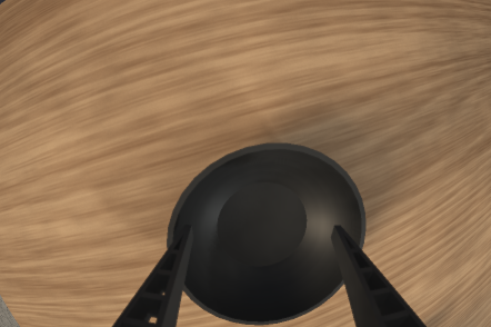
Quick one: lateral offset from the jaws to the bowl near 267,233? I need it in cm. Just the number. Use signs: + is left.
-0.5

Does reaching the point at 421,60 mean moving the hand left or right?
right

find the forward offset of the bowl near 267,233 from the fingertips along the tool axis
I need it in cm. Just the number.
2.9

In the approach direction, what's the distance between the fingertips and the point at 421,60? I need it in cm. Just the number.
9.0

